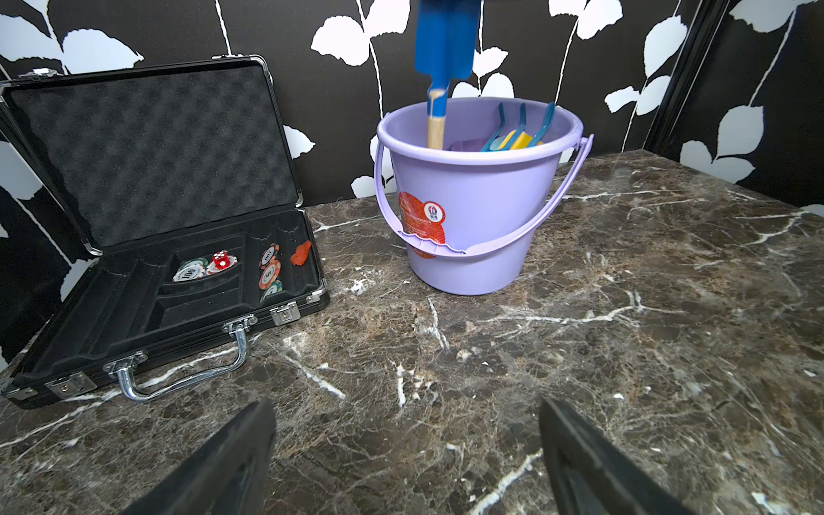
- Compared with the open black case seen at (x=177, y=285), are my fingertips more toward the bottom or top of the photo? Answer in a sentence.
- The fingertips are nearer the bottom of the photo than the open black case seen at (x=177, y=285).
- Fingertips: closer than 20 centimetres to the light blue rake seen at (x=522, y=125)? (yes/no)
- no
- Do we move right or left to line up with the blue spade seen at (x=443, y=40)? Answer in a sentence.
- Horizontally, the blue spade seen at (x=443, y=40) is offset from the gripper to the right.
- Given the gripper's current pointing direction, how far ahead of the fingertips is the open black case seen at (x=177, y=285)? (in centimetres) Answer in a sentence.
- The forward distance from the fingertips along the approach axis to the open black case seen at (x=177, y=285) is 25.3 centimetres.
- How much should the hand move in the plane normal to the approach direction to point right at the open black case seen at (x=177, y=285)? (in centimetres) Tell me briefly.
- Shift 29.4 centimetres to the left and 12.0 centimetres down.
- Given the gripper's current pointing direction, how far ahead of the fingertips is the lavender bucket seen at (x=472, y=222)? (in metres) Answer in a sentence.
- The forward offset of the lavender bucket seen at (x=472, y=222) from the gripper's fingertips along the gripper's axis is 0.199 metres.
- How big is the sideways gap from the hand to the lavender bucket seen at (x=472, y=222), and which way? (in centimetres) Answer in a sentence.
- With respect to the gripper tips, the lateral displacement of the lavender bucket seen at (x=472, y=222) is 6.6 centimetres to the right.
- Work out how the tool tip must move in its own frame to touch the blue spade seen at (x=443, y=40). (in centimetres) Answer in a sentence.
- The gripper should go 3.2 centimetres to the right, 12.5 centimetres up and 22.6 centimetres forward.
